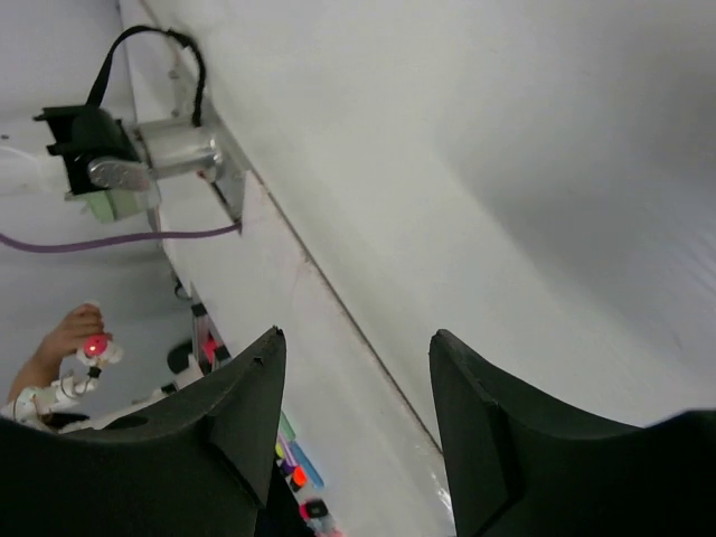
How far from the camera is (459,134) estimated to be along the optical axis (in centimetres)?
23.5

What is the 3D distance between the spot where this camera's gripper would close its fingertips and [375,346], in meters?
0.249

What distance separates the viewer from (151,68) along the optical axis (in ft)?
2.101

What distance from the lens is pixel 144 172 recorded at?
0.476 m

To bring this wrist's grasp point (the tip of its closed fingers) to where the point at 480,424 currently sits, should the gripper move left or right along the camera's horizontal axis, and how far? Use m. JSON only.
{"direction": "right", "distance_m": 0.026}

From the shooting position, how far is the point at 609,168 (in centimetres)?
17.9

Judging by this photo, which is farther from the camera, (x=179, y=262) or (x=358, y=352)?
(x=179, y=262)

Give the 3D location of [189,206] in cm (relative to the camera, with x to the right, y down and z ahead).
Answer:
(-29.7, -11.4, 73.7)

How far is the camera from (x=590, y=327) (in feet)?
0.695

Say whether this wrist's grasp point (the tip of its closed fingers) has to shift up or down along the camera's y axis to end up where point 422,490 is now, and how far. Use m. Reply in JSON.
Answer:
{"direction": "down", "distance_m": 0.181}

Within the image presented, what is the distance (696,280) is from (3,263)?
4.160 feet

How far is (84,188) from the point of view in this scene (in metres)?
0.448

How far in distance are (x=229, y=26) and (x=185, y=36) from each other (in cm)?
11.6

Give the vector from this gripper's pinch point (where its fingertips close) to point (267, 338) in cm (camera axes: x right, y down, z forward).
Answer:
(-2.7, -0.2, -1.6)

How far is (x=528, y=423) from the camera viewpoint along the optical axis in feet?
0.231

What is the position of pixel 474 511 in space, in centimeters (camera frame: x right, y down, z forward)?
(2.3, 5.1, 9.3)

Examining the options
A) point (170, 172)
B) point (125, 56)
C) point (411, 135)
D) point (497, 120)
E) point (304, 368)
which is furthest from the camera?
point (125, 56)

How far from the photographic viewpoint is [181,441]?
60 mm

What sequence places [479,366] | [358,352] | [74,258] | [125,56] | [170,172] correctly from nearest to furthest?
[479,366] < [358,352] < [170,172] < [125,56] < [74,258]

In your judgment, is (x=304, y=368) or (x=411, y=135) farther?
(x=304, y=368)

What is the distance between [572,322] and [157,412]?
19.9 cm

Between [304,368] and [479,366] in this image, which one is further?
[304,368]

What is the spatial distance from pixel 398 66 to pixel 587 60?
0.113 metres

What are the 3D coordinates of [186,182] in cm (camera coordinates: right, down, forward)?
(-28.6, -14.5, 69.8)

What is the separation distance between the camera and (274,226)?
470 mm

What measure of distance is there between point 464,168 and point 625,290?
0.332 feet

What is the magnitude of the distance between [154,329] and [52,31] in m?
1.129
